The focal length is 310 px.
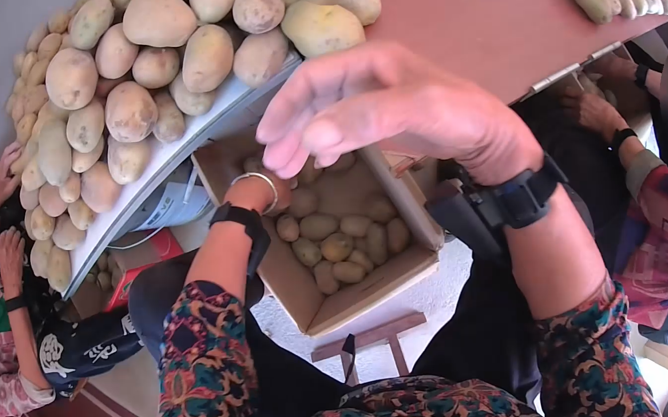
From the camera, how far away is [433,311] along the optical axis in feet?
2.349

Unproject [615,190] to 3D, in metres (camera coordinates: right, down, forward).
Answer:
(0.523, -0.054, 0.387)

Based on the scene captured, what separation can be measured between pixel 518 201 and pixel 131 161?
40.4cm

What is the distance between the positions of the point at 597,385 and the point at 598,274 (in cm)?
9.0

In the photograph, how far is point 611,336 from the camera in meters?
0.156

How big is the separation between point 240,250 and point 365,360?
540 mm

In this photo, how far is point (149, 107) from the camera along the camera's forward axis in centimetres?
28.6

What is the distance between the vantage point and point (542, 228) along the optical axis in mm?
175

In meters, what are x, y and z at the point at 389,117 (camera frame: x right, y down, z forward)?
(0.024, -0.042, 0.133)

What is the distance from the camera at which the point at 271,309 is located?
75.1 centimetres

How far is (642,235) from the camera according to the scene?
1.025ft

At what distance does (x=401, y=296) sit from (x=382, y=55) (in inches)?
25.62

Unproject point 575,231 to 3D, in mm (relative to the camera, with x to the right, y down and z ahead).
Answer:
(172, 12, 168)

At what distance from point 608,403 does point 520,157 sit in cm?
19.7

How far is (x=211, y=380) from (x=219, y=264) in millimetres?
121

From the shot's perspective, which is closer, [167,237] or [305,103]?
[305,103]

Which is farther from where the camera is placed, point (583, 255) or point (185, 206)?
point (185, 206)

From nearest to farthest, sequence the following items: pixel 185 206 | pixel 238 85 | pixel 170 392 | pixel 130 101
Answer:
pixel 170 392
pixel 130 101
pixel 238 85
pixel 185 206

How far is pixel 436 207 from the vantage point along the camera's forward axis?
226 millimetres

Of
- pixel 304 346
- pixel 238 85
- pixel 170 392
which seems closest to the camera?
pixel 170 392

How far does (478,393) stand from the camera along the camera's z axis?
0.220 metres

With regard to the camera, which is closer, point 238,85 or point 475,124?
point 475,124

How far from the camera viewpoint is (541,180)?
16.4cm
